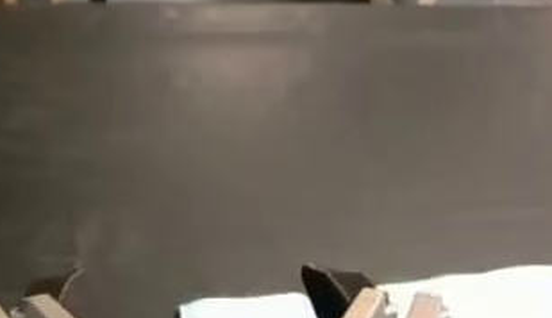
Prompt: Could you estimate how far pixel (486, 102) is from the camera? [centimetres]
Response: around 42.0 centimetres

Prompt: depth from camera for pixel (154, 149)
[centimetres]
Response: around 33.3 centimetres

Prompt: What is the distance between the camera and pixel (165, 224)? [centimetres]
Response: around 29.6 centimetres

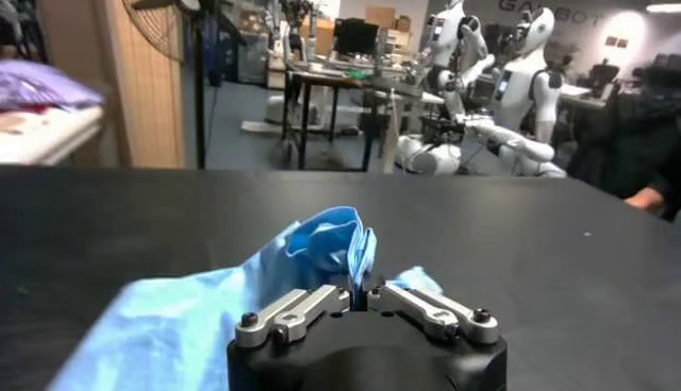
Prompt: Could you estimate how far pixel (388, 247) is from the camera? [centimetres]
Response: around 46.9 centimetres

Prompt: depth from camera for pixel (334, 105)
[centimetres]
Response: around 354.9 centimetres

Prompt: What is the distance between the camera and pixel (577, 194)? [centimetres]
Response: around 75.2 centimetres

